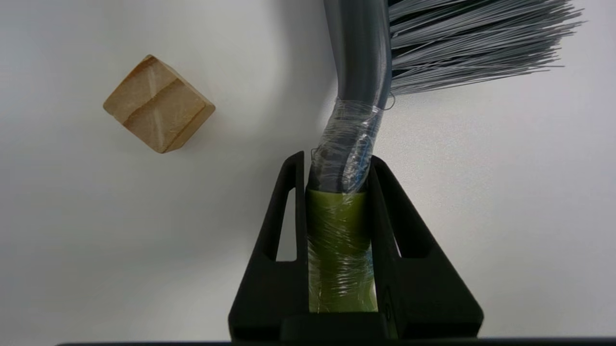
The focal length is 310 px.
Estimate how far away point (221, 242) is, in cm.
14.3
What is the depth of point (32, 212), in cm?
12.8
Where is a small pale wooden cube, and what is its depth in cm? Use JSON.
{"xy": [159, 103], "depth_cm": 10.7}
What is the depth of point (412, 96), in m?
0.149
